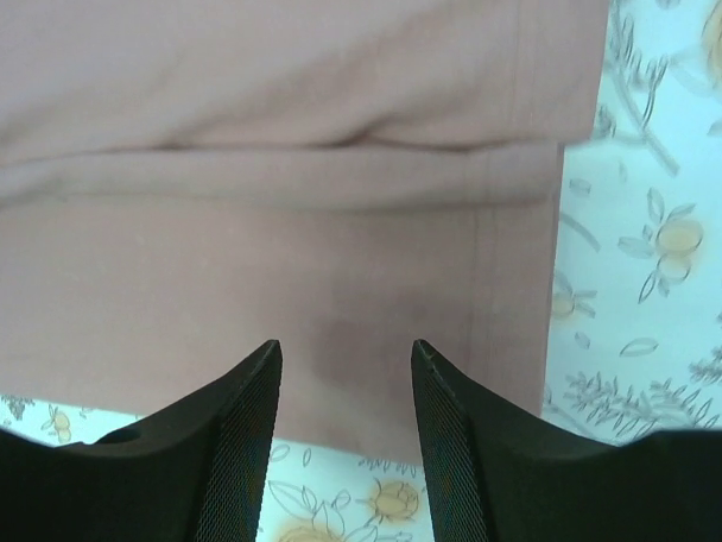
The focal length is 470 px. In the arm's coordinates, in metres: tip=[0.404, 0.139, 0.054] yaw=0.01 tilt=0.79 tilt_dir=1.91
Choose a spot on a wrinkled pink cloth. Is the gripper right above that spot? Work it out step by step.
Wrinkled pink cloth: at (208, 178)
Going straight down, the gripper lands at: (376, 326)
Offset right in the image ≈ -0.073 m
Offset up in the image ≈ 0.060 m
Image right, in the arm's axes = (cos(yaw), sin(yaw)) = (cos(0.01), sin(0.01)) = (1.000, 0.010)
Image up, in the arm's axes = (-sin(yaw), cos(yaw)) = (-0.010, 1.000)
Move = offset right × image right + offset up × image up = -0.073 × (1.000, 0.010) + 0.060 × (-0.010, 1.000) = (-0.074, 0.059) m
New position = tip + move = (0.404, 0.139) + (-0.074, 0.059) = (0.330, 0.198) m
Distance to move = √((-0.074)² + 0.059²) = 0.095 m
Lined up (within 0.02 m)? 0.095 ≥ 0.02, so no
